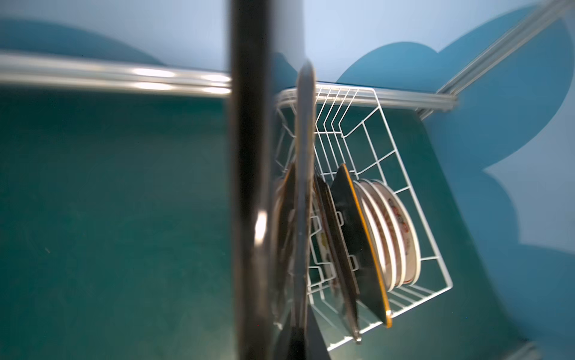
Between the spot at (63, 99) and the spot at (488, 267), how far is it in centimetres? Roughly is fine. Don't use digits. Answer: one hundred fourteen centimetres
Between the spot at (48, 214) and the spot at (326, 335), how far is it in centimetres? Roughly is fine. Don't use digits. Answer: fifty-two centimetres
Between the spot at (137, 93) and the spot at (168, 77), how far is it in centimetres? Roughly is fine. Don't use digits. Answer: ten centimetres
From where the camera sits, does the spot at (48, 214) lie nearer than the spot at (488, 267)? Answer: yes
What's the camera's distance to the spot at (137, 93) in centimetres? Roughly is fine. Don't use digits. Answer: forty-two centimetres
